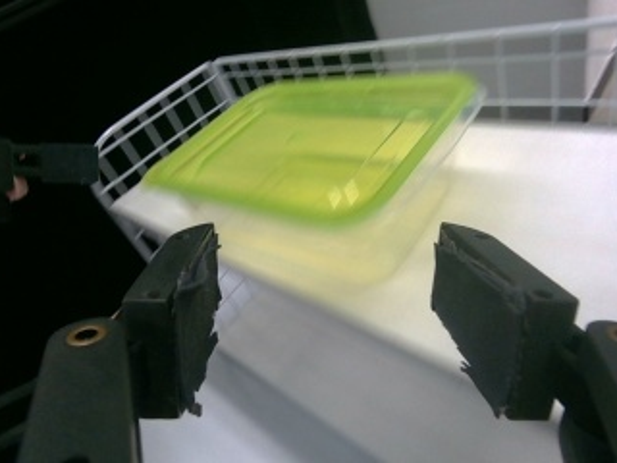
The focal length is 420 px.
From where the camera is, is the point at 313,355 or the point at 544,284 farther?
the point at 313,355

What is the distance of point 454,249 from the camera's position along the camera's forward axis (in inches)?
3.71

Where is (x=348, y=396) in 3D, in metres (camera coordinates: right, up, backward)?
(0.033, -0.140, -0.356)

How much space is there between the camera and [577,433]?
0.228 ft

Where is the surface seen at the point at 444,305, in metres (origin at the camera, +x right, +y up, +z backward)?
(0.031, -0.017, -0.098)

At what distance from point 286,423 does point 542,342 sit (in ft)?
1.09

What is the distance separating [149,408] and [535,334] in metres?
0.07

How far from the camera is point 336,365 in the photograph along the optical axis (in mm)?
381

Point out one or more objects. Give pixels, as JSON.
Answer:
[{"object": "container", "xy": [326, 164]}]

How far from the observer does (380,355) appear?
0.37 metres

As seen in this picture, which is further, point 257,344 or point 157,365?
point 257,344

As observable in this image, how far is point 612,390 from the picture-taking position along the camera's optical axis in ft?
0.19

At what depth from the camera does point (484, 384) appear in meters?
0.08

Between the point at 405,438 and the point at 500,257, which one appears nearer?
the point at 500,257

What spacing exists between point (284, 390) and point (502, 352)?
0.34m

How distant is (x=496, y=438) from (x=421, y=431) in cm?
5.1

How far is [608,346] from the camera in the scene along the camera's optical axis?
0.214 ft

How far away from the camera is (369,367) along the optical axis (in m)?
0.37
